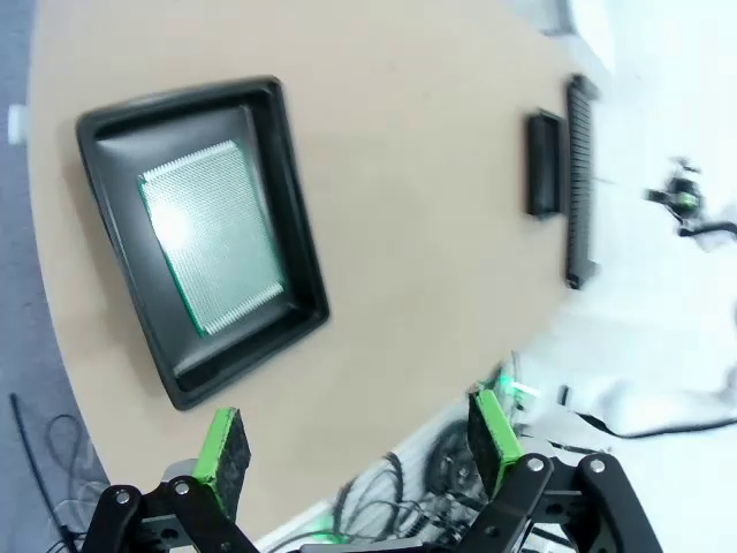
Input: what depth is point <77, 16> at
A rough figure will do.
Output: Around 0.17 metres.
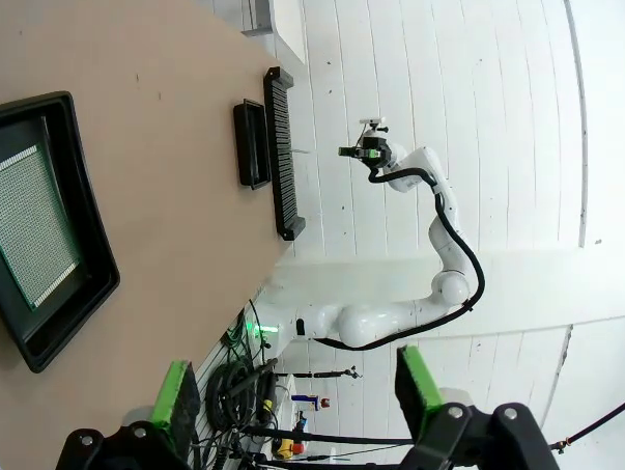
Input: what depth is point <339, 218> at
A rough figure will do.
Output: Around 2.25 metres.
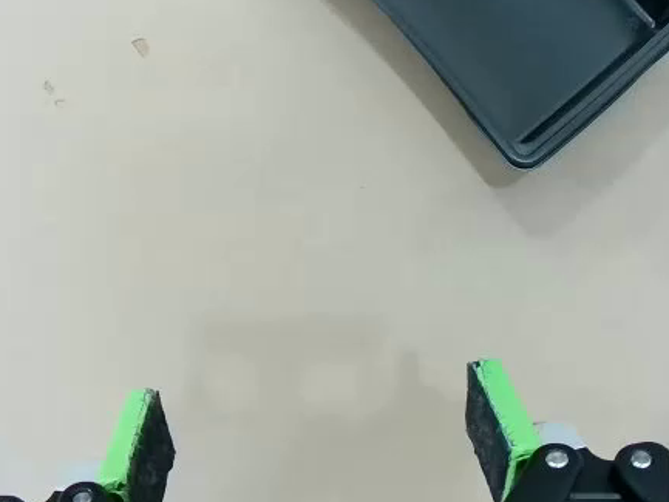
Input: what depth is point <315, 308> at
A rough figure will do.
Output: Around 0.25 metres.
